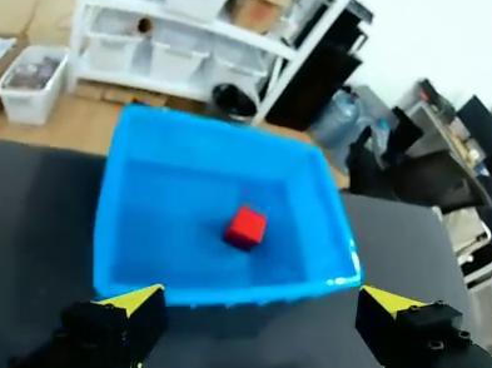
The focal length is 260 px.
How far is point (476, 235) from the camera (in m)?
1.157
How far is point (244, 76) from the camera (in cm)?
128.8
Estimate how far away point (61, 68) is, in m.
0.892
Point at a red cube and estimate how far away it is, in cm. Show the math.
Pixel: (246, 229)
Edge pixels: (237, 246), (257, 212)
Size in pixels = √((257 − 237)² + (246 − 212)²) = 39 px
Actual size ≈ 4.0 cm
Distance from the camera = focal length × actual size / size in pixels = 260 × 4.0 / 39 = 26.7 cm
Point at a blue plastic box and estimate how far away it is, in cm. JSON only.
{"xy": [182, 170], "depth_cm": 28.2}
